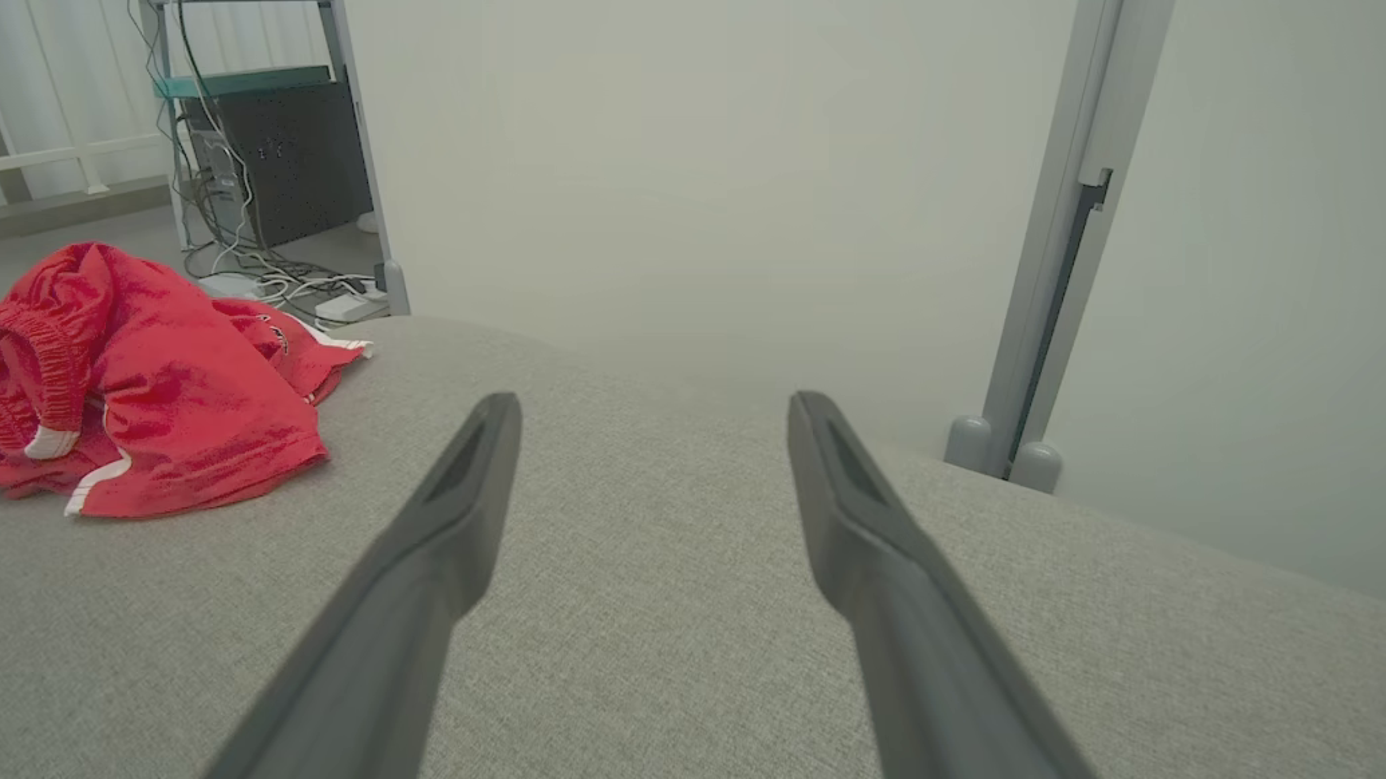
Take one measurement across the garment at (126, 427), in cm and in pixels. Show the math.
Physical size ~ 15.0 cm
Endpoints: (94, 514), (183, 278)
Size in the image = sqrt((183 - 94)**2 + (514 - 278)**2) = 252 px
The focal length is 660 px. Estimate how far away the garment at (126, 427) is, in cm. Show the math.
Distance from the camera = focal length * physical size / size in the image = 660 * 15.0 / 252 = 39.3 cm
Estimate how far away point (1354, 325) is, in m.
0.468
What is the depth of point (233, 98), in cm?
190.1
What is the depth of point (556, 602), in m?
0.296
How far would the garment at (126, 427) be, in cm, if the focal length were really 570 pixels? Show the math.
Distance from the camera = focal length * physical size / size in the image = 570 * 15.0 / 252 = 33.9 cm
